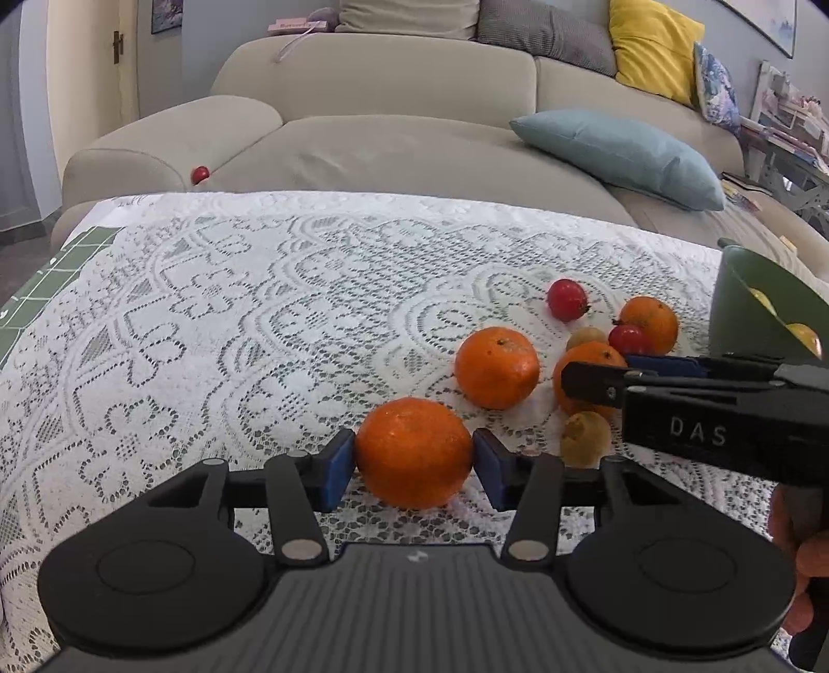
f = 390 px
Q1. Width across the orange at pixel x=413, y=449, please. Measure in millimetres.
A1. Around 43 millimetres, I'd say.

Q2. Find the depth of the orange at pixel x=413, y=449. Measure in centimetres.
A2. About 13.1 centimetres from the camera.

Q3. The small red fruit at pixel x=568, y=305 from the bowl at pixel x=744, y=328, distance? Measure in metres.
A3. Estimated: 0.132 metres.

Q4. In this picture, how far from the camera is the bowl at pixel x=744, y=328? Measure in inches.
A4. Depth: 7.5 inches.

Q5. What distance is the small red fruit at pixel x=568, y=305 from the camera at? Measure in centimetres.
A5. 25.8 centimetres.

